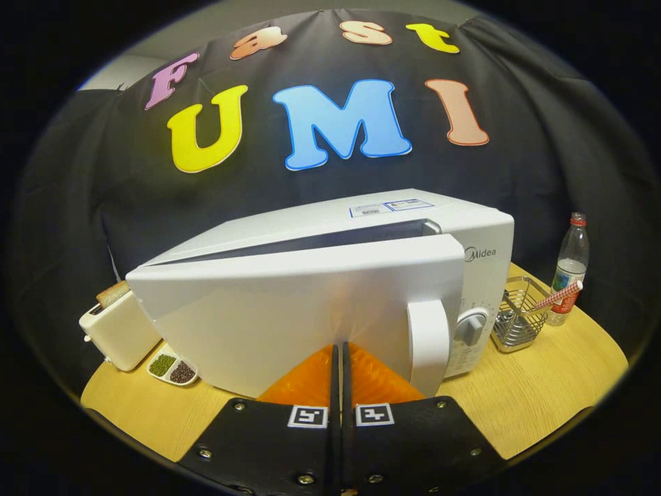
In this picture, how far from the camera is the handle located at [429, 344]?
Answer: 10 centimeters.
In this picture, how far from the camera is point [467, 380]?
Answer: 20 centimeters.
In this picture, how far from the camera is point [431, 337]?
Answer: 10 centimeters.
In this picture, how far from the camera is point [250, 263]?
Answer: 13 centimeters.
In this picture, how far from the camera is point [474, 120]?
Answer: 48 centimeters.
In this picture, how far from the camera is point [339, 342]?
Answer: 14 centimeters.
